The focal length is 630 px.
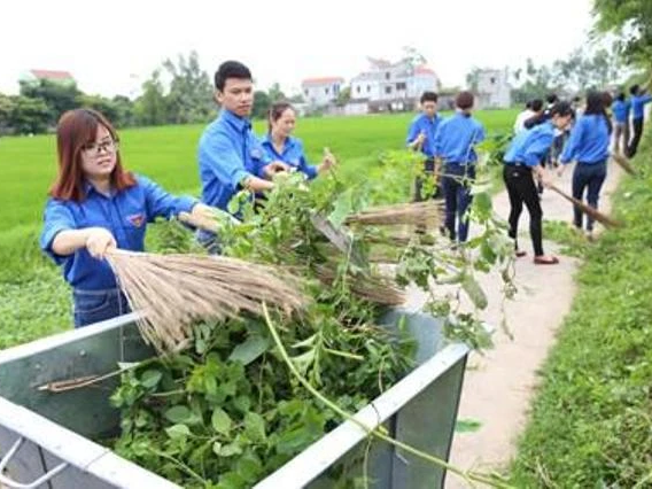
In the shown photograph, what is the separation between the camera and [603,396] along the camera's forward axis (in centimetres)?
286

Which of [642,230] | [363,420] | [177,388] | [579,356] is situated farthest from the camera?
[642,230]

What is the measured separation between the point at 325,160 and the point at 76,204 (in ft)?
3.12

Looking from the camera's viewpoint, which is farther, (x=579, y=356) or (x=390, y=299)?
(x=579, y=356)

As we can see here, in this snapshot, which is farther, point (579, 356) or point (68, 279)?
point (579, 356)

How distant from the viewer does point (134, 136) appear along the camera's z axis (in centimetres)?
3811

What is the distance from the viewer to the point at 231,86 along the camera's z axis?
3.17 meters

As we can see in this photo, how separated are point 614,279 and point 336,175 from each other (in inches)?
139

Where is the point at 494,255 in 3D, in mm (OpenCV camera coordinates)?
(482, 31, 1802)

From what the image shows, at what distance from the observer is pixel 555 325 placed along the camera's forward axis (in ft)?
13.9

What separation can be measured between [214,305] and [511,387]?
2.26 meters

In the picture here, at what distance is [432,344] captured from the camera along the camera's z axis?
191 cm

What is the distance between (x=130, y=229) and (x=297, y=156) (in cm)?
179

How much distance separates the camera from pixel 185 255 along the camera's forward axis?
1817mm

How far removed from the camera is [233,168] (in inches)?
122

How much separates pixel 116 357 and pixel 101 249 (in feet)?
1.06

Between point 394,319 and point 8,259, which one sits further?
point 8,259

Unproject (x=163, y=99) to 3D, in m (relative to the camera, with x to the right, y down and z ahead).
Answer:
(-15.12, -13.52, 58.83)

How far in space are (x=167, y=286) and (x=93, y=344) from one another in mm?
332

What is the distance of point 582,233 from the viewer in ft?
21.6

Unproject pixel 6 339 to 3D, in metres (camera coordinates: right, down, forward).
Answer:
(-2.09, 0.62, 4.14)

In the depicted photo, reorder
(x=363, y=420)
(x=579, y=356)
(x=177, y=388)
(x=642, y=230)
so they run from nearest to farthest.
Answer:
(x=363, y=420) → (x=177, y=388) → (x=579, y=356) → (x=642, y=230)

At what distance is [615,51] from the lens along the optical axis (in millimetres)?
13257
